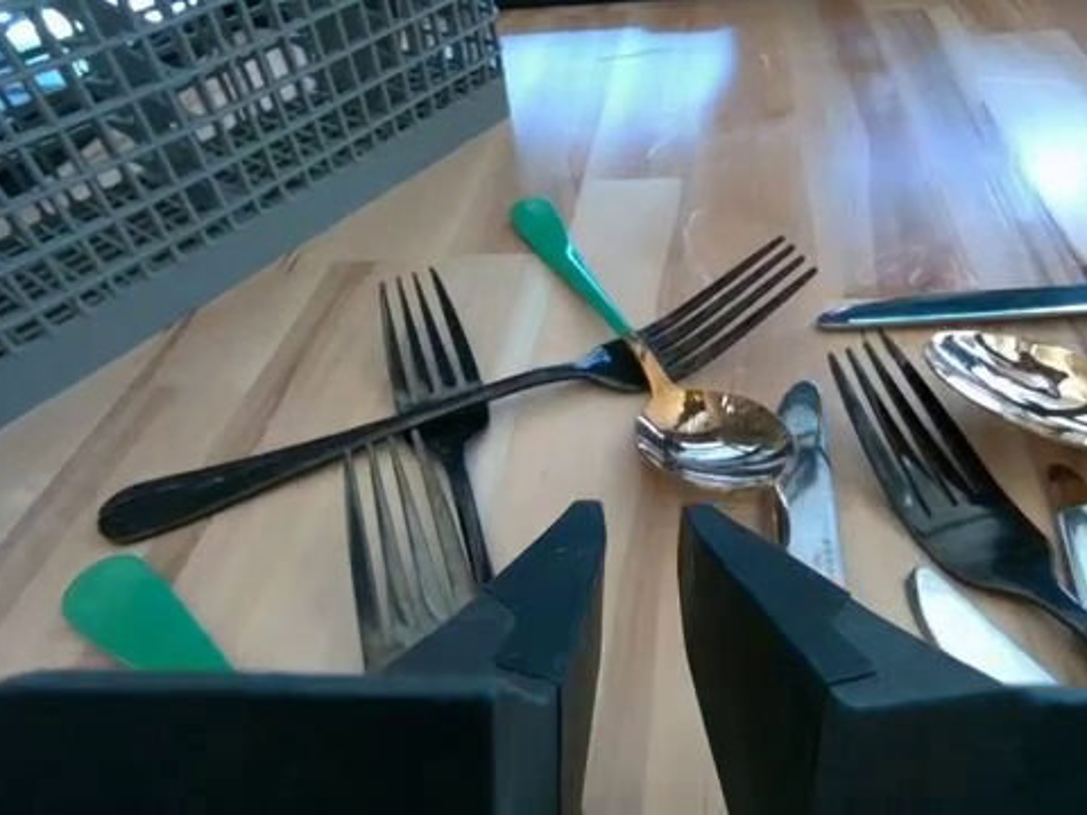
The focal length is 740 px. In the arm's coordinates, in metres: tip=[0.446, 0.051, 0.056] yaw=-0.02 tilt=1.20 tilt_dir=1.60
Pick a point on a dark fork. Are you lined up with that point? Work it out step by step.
Dark fork: pixel (451, 413)
Spot straight below the gripper: (662, 723)
Error right in the image ~ -0.053 m
Error up in the image ~ 0.092 m
Image right, in the arm's axes = (cos(yaw), sin(yaw)) = (cos(-0.02), sin(-0.02)) = (1.000, -0.020)
Image up, in the arm's axes = (-sin(yaw), cos(yaw)) = (0.020, 1.000)
Move = error right * image right + error up * image up = -0.053 * (1.000, -0.020) + 0.092 * (0.020, 1.000) = (-0.051, 0.093) m
Target = tip + move = (0.446, 0.051) + (-0.051, 0.093) = (0.395, 0.144) m
Length of the move = sqrt((-0.051)**2 + 0.093**2) = 0.106 m
Lined up (within 0.02 m)? 0.106 >= 0.02, so no
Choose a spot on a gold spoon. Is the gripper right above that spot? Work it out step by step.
Gold spoon: pixel (716, 431)
Spot straight below the gripper: (662, 723)
Error right in the image ~ 0.021 m
Error up in the image ~ 0.066 m
Image right, in the arm's axes = (cos(yaw), sin(yaw)) = (cos(-0.02), sin(-0.02)) = (1.000, -0.020)
Image up, in the arm's axes = (-sin(yaw), cos(yaw)) = (0.020, 1.000)
Move = error right * image right + error up * image up = 0.021 * (1.000, -0.020) + 0.066 * (0.020, 1.000) = (0.022, 0.066) m
Target = tip + move = (0.446, 0.051) + (0.022, 0.066) = (0.468, 0.117) m
Length of the move = sqrt(0.022**2 + 0.066**2) = 0.070 m
Lined up (within 0.02 m)? 0.070 >= 0.02, so no
